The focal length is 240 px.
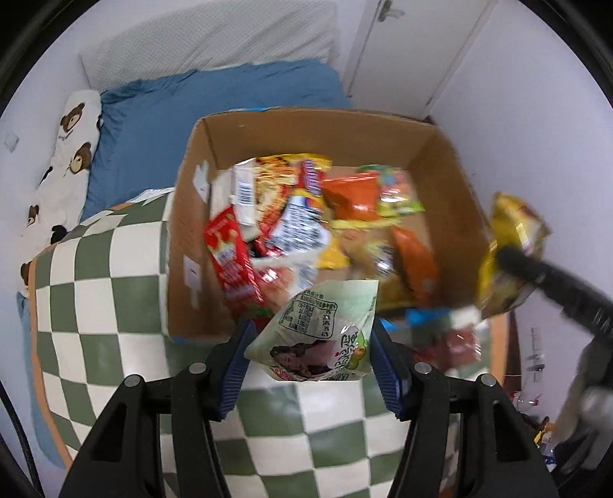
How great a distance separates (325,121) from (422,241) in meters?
0.218

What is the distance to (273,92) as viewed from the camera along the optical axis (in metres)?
0.866

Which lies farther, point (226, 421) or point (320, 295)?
point (226, 421)

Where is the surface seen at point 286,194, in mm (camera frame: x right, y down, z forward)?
(-28, -84, 289)

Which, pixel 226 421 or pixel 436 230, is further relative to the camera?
pixel 436 230

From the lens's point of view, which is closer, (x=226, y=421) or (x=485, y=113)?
(x=226, y=421)

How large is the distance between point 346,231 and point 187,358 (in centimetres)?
25.9

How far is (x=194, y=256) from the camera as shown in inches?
9.32

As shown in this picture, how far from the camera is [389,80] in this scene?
1.317 meters

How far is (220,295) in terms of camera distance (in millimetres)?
277

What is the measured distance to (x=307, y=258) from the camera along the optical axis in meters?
0.265

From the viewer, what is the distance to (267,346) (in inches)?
4.11

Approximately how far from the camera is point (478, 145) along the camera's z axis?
128.1cm

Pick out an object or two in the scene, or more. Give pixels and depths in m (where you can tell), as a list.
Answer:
- bear-print pillow (65, 153)
- cardboard box (307, 119): 0.259 m
- blue sheet (215, 96): 0.824 m
- yellow bag (501, 230)
- pale green snack packet (318, 337): 0.099 m

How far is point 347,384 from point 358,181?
27.0 cm

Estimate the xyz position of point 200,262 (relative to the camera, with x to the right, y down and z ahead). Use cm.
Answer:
(-12.4, 0.3, 25.0)

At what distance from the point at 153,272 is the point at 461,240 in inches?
15.82

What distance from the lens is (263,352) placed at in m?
0.105
